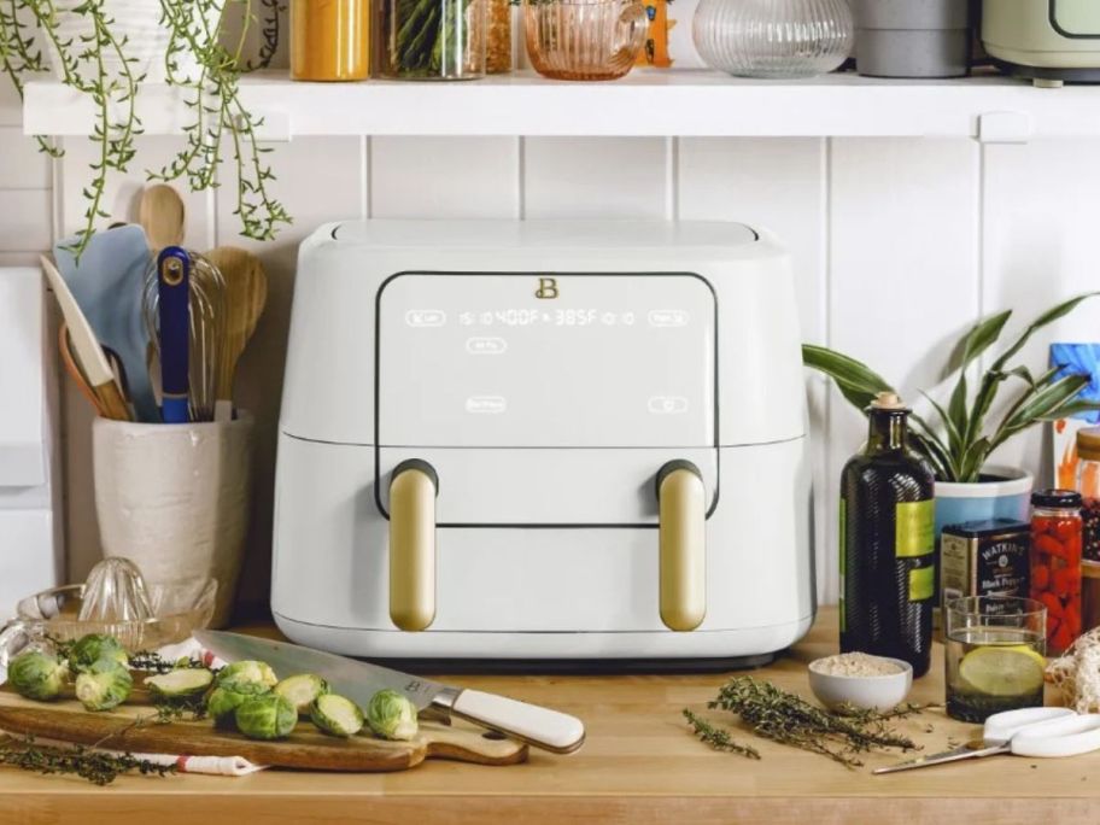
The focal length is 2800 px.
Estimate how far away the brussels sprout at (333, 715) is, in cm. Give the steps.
Endpoints: (310, 715), (362, 715)
Actual size ≈ 3.4 cm
Size in pixels = 362 - 310 = 52 px
Depth = focal length × actual size / size in pixels = 2800 × 3.4 / 52 = 183.1 cm
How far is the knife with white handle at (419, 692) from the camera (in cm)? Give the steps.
Endpoints: (198, 641), (584, 739)
Actual size ≈ 26.7 cm
Size in pixels = √((584 - 198)² + (739 - 641)²) = 398 px
Depth = focal length × actual size / size in pixels = 2800 × 26.7 / 398 = 187.8 cm
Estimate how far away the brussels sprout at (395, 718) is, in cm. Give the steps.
Endpoints: (364, 715), (418, 715)
Actual size ≈ 3.4 cm
Size in pixels = 418 - 364 = 54 px
Depth = focal length × actual size / size in pixels = 2800 × 3.4 / 54 = 176.3 cm
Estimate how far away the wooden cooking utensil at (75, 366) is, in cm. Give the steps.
Endpoints: (59, 328), (101, 416)
Actual size ≈ 7.4 cm
Size in pixels = √((101 - 59)² + (416 - 328)²) = 98 px
Depth = focal length × actual size / size in pixels = 2800 × 7.4 / 98 = 211.4 cm
